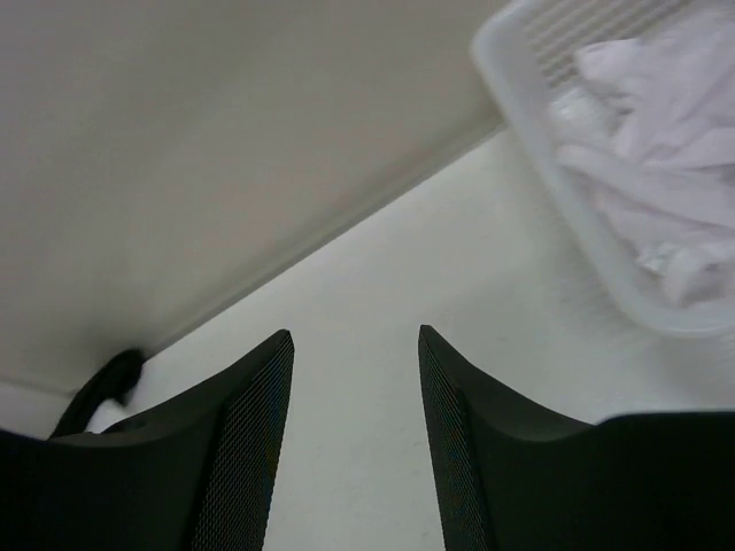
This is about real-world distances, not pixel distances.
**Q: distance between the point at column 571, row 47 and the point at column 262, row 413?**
46.2 centimetres

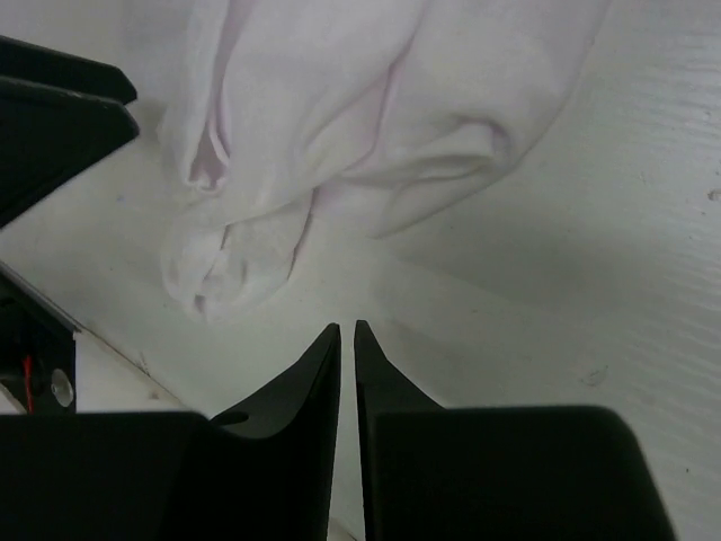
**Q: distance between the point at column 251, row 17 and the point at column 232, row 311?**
13.4 centimetres

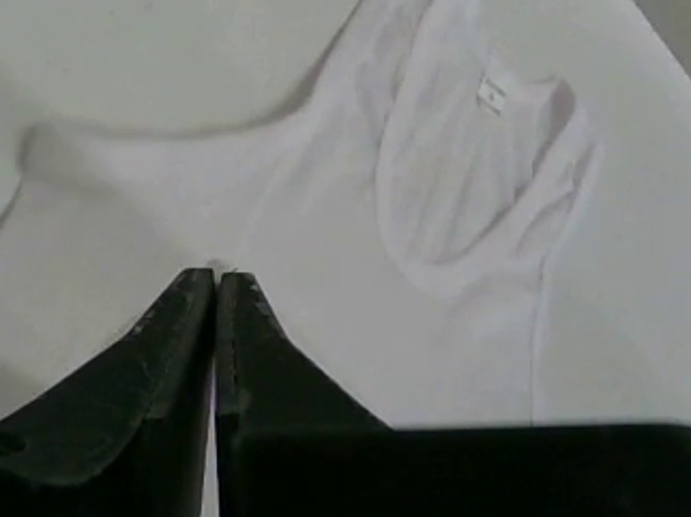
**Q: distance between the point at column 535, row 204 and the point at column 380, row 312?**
14.2 centimetres

